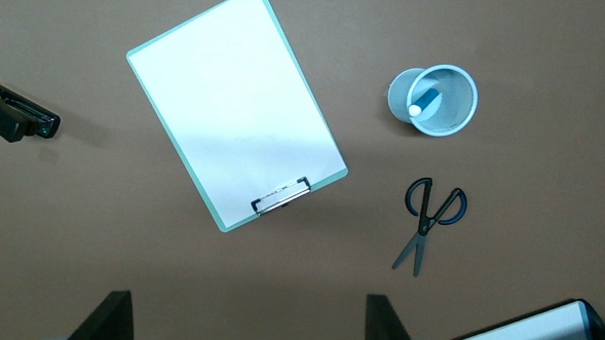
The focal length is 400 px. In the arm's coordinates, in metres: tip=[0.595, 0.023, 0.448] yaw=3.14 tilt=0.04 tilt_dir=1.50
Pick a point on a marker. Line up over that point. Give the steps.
Marker: at (418, 106)
Where the gripper would land: (269, 152)
Error right in the picture ≈ 0.190 m
Error up in the picture ≈ 0.070 m
Picture right, in the arm's axes = (cos(yaw), sin(yaw)) = (cos(3.14), sin(3.14)) = (-1.000, 0.002)
Picture up, in the arm's axes = (-sin(yaw), cos(yaw)) = (-0.002, -1.000)
Move = error right × picture right + error up × picture up = 0.190 × (-1.000, 0.002) + 0.070 × (-0.002, -1.000) = (-0.190, -0.070) m
Goal = tip + move = (0.595, 0.023) + (-0.190, -0.070) = (0.405, -0.047) m
Length of the move = √((-0.190)² + (-0.070)²) = 0.202 m
Lined up before the move (within 0.02 m)? 0.202 ≥ 0.02, so no
